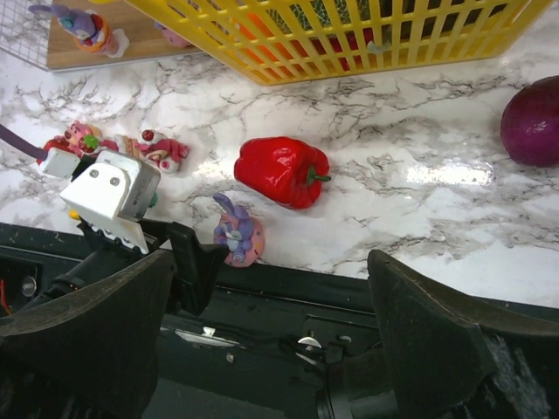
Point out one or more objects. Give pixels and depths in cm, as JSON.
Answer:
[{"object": "dark purple ball", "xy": [533, 131], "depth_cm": 27.5}]

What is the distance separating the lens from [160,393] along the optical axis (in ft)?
1.410

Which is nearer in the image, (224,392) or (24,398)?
(24,398)

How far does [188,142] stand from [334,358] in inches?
12.15

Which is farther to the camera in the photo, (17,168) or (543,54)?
(17,168)

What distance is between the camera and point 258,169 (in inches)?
13.31

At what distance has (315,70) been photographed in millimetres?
355

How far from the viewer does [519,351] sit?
53mm

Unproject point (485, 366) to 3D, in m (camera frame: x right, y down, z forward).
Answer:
(0.037, 0.028, 0.062)

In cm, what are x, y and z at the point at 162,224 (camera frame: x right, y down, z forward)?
(-12.8, 1.5, 36.9)

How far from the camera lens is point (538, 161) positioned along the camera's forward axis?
0.287 metres

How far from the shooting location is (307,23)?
0.261 m

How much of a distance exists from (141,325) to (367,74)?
1.135 ft

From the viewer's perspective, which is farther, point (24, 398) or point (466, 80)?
point (466, 80)

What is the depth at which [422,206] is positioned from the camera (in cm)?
34.6

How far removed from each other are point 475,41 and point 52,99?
567 millimetres

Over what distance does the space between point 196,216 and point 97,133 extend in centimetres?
19.7

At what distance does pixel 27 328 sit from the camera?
2.69 inches
